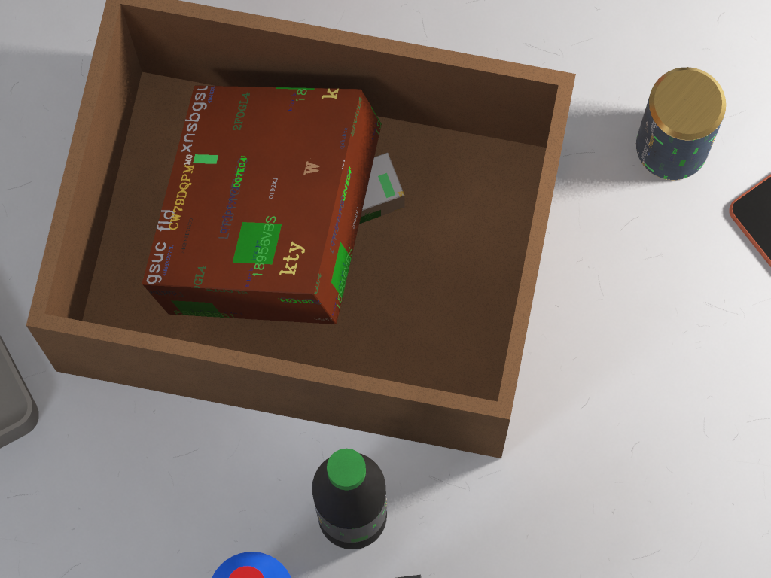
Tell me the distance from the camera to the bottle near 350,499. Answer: ~1.84 m
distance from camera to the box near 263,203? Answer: ~1.96 m
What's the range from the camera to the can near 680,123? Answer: ~1.98 m
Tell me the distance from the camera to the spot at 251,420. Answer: ~2.04 m
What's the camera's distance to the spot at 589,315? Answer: ~2.06 m
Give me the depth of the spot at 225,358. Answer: ~1.88 m
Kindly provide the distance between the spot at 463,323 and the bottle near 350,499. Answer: ~0.27 m
